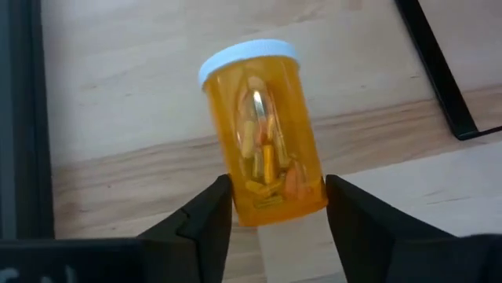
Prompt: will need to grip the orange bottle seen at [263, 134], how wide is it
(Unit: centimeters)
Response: 3.7 cm

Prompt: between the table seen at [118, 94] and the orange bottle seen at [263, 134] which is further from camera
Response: the table

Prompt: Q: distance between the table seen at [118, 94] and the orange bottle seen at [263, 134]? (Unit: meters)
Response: 0.096 m

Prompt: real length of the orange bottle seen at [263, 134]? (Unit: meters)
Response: 0.070 m

